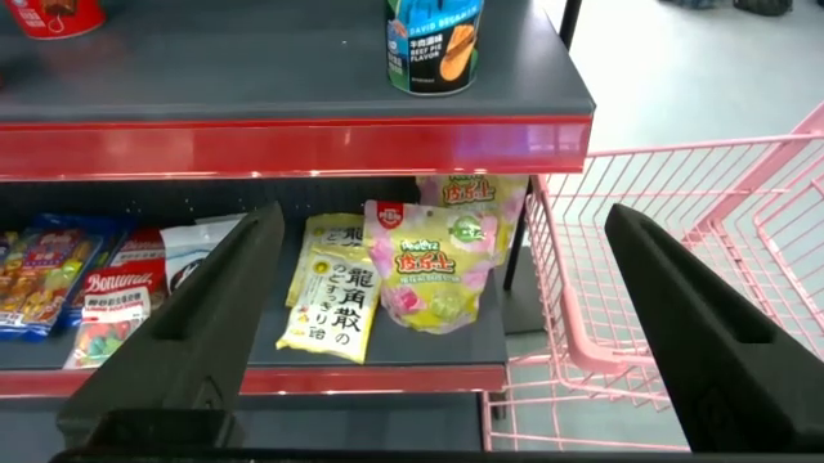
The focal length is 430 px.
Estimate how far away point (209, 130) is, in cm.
29.8
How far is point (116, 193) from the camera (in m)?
0.761
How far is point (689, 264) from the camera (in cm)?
9.5
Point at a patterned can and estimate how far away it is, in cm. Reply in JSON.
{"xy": [435, 44], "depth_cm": 27.7}
